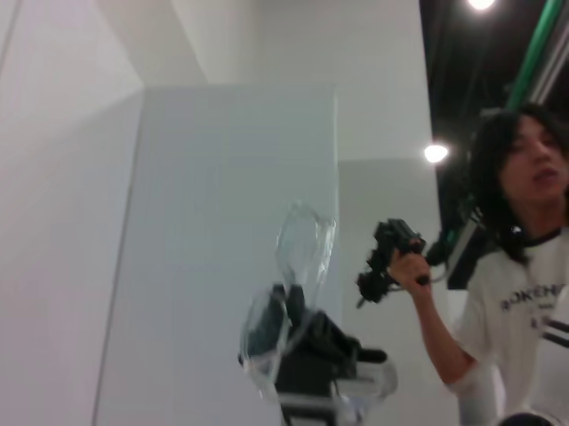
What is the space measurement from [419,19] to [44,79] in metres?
2.149

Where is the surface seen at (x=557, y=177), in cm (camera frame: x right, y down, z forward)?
(51.8, -7.3, 101.5)

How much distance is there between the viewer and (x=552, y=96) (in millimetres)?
4172

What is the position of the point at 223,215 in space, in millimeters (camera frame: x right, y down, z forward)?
(-103, -2, 1013)

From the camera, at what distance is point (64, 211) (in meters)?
0.821

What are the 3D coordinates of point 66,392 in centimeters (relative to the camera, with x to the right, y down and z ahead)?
(-31.1, 26.0, 80.2)

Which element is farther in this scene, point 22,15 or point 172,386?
point 172,386

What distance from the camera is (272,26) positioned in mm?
2648

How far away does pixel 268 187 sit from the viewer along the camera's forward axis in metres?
1.027

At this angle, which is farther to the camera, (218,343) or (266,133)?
(266,133)

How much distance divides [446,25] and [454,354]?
3.958 m

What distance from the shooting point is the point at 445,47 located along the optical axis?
4659mm

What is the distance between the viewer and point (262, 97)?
1.119 meters

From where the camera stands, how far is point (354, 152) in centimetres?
230.4

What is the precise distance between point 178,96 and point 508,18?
3870mm

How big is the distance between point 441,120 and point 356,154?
3729mm

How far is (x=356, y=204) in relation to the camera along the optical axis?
220.8 cm

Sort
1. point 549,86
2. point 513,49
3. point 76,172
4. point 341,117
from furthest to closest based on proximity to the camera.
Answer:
point 513,49
point 549,86
point 341,117
point 76,172

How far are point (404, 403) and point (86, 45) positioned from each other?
143.2 cm

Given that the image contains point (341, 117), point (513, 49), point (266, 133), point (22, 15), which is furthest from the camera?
point (513, 49)

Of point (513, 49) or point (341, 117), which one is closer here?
point (341, 117)

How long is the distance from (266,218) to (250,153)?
14.6cm

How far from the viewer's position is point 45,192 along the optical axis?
2.540 ft
